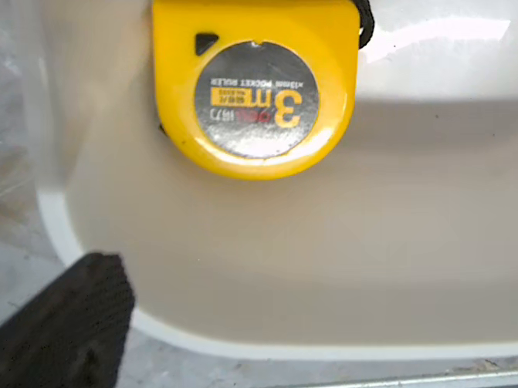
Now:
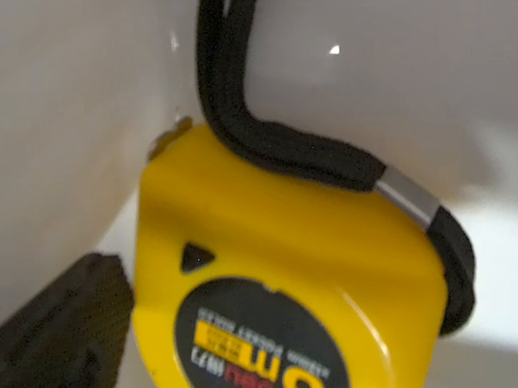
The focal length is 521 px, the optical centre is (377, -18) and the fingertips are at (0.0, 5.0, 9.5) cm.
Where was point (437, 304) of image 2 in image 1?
[355, 26]
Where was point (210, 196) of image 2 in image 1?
[205, 0]
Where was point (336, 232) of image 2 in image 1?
out of view
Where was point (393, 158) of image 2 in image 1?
out of view
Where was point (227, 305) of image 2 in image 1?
[230, 68]
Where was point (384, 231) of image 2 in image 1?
out of view
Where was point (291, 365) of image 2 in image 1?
[279, 90]
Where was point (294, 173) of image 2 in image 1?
out of view
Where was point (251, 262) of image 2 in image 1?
[242, 31]
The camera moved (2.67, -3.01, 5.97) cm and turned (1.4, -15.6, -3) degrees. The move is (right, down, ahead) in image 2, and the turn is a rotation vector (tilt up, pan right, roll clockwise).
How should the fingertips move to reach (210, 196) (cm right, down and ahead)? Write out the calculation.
In image 1: (205, 0)
Lens distortion: small
Without the rotation = (205, 0) rotated by (-1.4, 15.6, 3) degrees = (352, 7)
Disparity in y = 7 - 196 = -189 px
Pixels from centre = 7 - (-18) = 25 px
Depth = (focal length * move down - pixels from centre * move ahead) / disparity = (521 * (-3.01) - 25 * 5.97) / (-189) = (-1568.21 - 149.25) / (-189) = -1717.46 / (-189) = 9.1 cm
Right of the camera: about -2.9 cm
Down from the camera: about 3.5 cm
From the fingertips = (right, down, depth) - fingertips = (-2.9, 3.5, 9.1) - (0.0, 5.0, 9.5) = (-2.9, -1.5, -0.4) cm
Would the fingertips close on that exact spot? maybe
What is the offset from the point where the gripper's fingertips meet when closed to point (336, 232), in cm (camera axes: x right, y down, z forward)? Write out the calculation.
In image 1: out of view, so can't triangulate
Depth: about 9.0 cm
Right of the camera: about -0.7 cm
Down from the camera: about 4.0 cm
From the fingertips = (right, down, depth) - fingertips = (-0.7, 4.0, 9.0) - (0.0, 5.0, 9.5) = (-0.7, -1.0, -0.5) cm
Would the fingertips close on that exact spot? maybe
